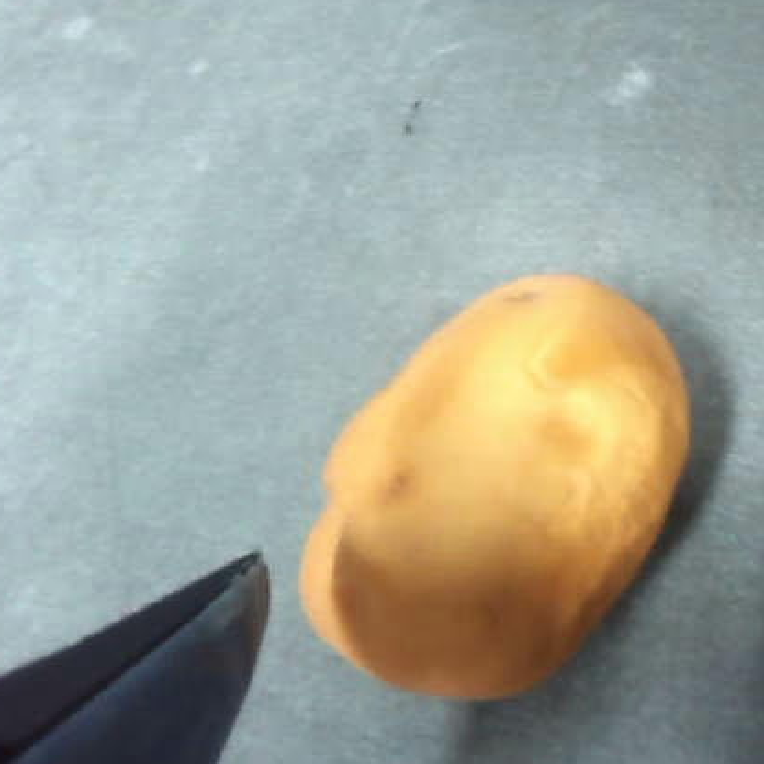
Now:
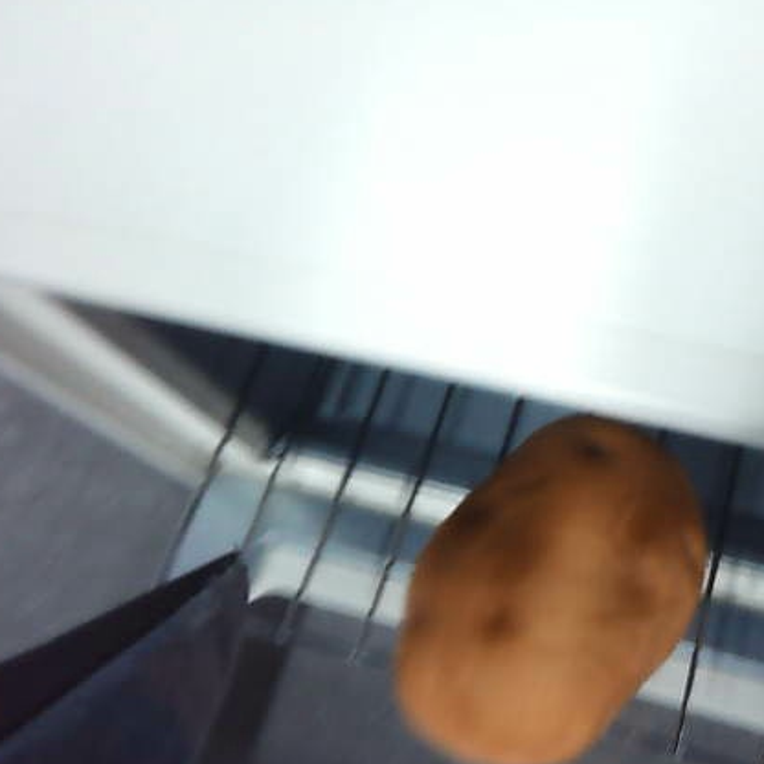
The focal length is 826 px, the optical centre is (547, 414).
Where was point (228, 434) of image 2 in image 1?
out of view
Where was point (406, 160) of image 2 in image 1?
out of view
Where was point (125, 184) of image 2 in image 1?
out of view
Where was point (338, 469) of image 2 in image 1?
out of view
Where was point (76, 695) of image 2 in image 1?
on the gripper
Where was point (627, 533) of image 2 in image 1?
moved
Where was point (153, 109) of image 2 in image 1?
out of view
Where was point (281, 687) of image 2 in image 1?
out of view
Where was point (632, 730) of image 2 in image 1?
out of view
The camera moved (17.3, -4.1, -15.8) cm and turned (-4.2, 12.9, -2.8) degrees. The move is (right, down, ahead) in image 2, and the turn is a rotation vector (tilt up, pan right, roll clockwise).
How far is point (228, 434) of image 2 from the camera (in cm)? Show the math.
In image 1: out of view, so can't triangulate
Depth by eye: about 26.5 cm
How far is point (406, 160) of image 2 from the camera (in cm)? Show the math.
In image 1: out of view, so can't triangulate
Depth by eye: about 14.2 cm
